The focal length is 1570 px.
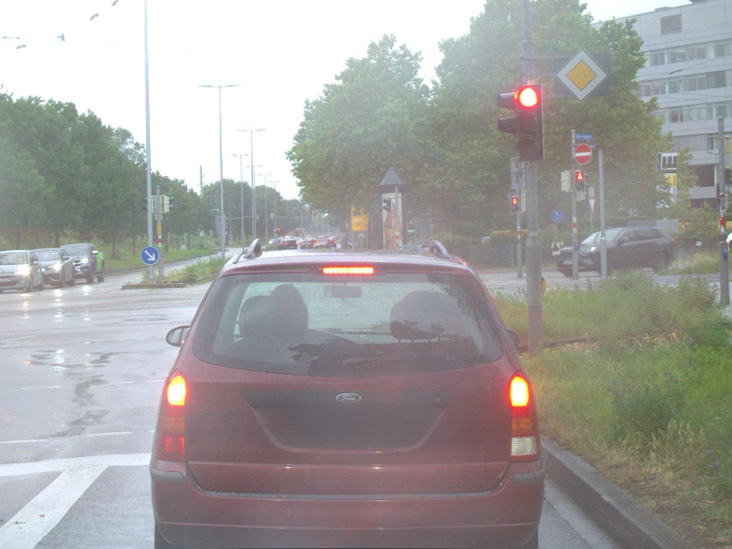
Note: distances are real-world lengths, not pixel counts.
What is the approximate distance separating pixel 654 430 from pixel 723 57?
333 cm

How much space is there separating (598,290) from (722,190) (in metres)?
18.7

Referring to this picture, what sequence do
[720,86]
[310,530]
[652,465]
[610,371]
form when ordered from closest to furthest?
[310,530] < [720,86] < [652,465] < [610,371]

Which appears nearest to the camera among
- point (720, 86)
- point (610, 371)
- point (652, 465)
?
point (720, 86)

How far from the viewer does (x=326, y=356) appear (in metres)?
6.15

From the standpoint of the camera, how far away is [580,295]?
24170 millimetres

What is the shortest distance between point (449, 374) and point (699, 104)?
1.99 metres

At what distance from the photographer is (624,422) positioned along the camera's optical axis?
10.5 m

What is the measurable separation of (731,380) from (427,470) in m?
6.65

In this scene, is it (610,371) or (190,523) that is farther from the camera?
(610,371)

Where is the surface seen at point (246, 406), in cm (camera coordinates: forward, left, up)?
(609, 46, -51)

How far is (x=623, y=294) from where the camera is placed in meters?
22.4

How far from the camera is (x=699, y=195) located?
23.5ft

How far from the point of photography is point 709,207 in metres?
7.18

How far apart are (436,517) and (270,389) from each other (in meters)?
0.80

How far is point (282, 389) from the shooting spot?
6.09 metres

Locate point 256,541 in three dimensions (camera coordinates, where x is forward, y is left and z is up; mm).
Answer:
(6034, 422, -1021)

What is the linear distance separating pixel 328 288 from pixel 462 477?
901 millimetres

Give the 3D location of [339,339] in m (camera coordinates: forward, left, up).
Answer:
(6.16, 0.11, -0.25)

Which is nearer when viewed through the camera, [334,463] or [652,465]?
[334,463]

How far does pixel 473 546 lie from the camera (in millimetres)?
6043

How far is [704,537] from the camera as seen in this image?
24.7 feet

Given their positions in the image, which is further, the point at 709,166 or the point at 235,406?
the point at 709,166
